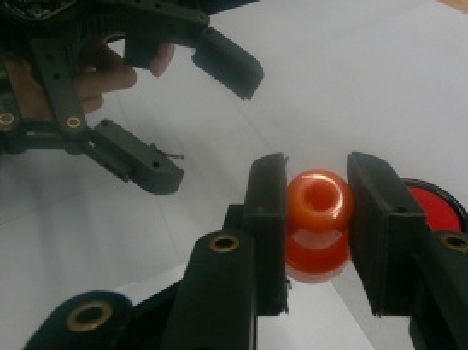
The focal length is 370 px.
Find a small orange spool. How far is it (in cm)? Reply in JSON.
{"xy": [318, 192], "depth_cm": 9.7}
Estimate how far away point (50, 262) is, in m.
0.231
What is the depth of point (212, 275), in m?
0.061
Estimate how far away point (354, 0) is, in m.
0.478
